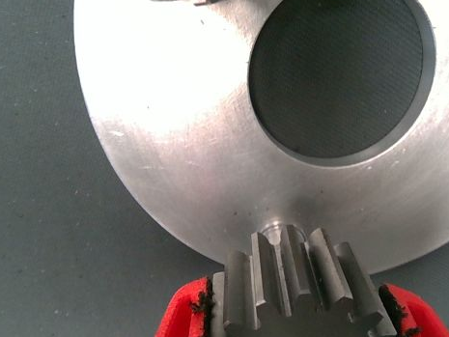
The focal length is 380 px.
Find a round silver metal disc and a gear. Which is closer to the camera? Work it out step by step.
Round silver metal disc: at (162, 65), depth ≈ 9.8 cm
Gear: at (304, 331), depth ≈ 7.8 cm
Comparison: 7.8 < 9.8
Answer: gear
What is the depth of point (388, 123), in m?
0.116
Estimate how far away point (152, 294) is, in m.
0.141
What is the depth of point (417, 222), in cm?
12.6
